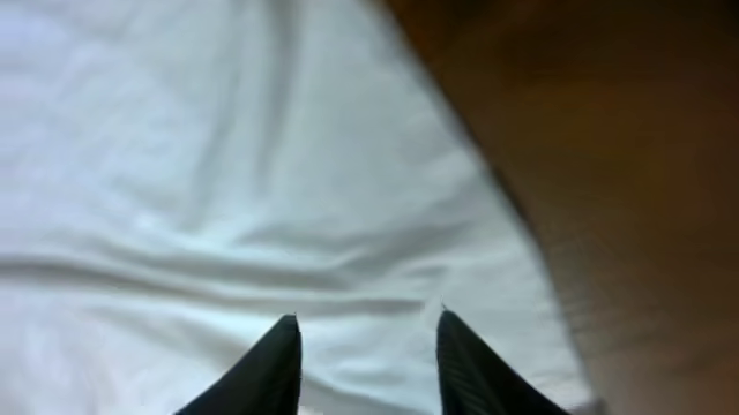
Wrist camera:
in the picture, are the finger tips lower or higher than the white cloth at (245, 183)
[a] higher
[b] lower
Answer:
b
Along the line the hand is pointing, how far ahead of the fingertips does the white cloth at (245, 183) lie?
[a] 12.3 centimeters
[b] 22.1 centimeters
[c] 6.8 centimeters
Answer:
a
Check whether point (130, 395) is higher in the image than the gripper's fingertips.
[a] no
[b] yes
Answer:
a
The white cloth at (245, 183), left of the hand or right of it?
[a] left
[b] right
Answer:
a
